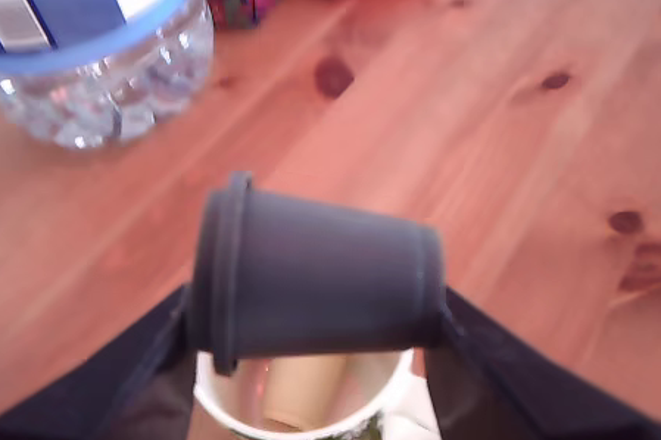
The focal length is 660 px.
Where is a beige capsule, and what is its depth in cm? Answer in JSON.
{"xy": [305, 387], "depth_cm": 26.3}
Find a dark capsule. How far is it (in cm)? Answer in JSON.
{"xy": [317, 280], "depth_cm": 11.6}
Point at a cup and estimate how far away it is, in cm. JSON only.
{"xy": [312, 434], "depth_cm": 20.5}
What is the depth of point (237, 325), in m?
0.114
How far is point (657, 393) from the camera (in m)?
0.269
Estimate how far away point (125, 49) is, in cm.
37.1
